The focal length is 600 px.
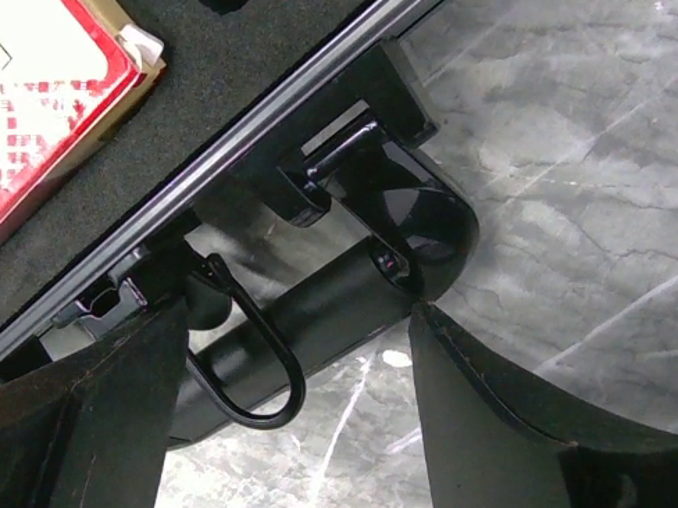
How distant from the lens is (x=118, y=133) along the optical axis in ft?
0.367

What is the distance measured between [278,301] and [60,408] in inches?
3.19

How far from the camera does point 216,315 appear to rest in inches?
6.03

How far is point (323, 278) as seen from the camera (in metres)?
0.152

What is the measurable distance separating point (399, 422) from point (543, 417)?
4.25 inches

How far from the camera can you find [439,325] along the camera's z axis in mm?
123

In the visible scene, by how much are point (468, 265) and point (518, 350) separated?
2.8cm

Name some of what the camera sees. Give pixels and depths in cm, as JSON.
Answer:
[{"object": "carry handle", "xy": [345, 296], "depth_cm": 14.9}]

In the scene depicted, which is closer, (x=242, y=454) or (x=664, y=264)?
(x=664, y=264)

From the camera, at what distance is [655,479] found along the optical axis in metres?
0.045

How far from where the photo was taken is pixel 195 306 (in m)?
0.150

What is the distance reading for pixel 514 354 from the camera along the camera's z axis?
0.545 feet

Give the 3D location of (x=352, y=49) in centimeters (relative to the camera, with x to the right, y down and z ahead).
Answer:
(0.2, -3.3, 9.7)

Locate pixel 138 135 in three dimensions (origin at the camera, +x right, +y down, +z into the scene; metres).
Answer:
(-0.038, -0.022, 0.111)

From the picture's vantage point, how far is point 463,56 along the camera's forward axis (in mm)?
143

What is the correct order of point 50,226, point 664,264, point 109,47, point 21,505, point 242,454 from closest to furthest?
point 21,505
point 109,47
point 50,226
point 664,264
point 242,454

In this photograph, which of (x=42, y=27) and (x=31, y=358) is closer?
(x=42, y=27)

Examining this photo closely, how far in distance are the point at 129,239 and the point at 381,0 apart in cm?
6.7
